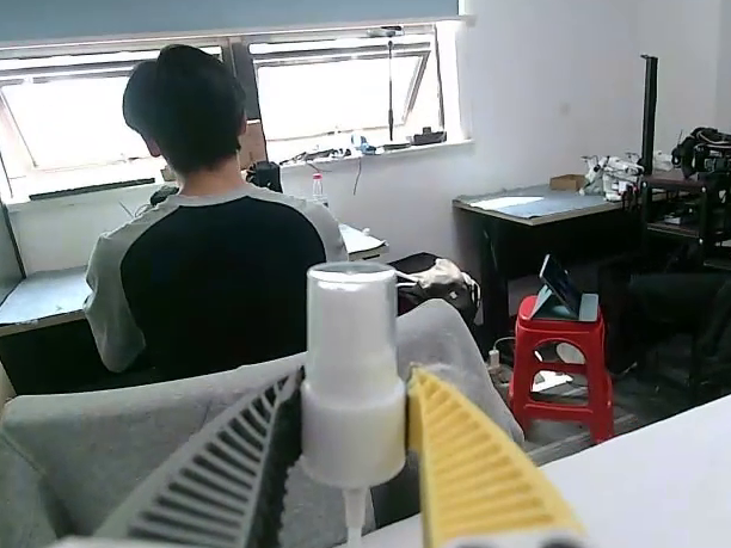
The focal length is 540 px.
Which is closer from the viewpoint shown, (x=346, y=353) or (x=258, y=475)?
(x=258, y=475)

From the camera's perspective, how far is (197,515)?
3.13 inches

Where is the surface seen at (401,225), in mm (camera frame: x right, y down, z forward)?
(166, -223, 2448)

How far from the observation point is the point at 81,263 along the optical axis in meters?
2.044

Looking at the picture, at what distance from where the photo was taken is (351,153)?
7.662 feet

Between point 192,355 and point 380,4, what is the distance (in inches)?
69.28

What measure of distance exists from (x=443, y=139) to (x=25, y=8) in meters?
1.668

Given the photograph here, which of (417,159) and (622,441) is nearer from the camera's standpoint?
(622,441)

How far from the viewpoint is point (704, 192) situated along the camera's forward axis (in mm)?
1644

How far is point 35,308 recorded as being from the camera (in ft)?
5.020

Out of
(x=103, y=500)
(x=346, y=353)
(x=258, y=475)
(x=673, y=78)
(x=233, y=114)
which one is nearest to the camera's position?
(x=258, y=475)

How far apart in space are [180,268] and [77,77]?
1566 millimetres

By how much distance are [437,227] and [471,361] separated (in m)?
1.935

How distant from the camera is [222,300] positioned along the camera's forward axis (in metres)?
0.873

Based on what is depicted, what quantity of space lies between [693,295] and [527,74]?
1.376 meters

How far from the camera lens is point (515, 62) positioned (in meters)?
2.438

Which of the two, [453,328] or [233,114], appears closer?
[453,328]

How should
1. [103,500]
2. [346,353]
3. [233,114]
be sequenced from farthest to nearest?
[233,114] → [103,500] → [346,353]

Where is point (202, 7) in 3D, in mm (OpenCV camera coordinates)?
(-592, -966, 1958)

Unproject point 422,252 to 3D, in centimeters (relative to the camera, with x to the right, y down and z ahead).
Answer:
(26.3, -10.0, 250.0)

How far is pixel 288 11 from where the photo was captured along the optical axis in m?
2.044

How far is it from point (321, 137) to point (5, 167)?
1.224 meters

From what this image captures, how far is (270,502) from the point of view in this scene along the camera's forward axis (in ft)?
0.287
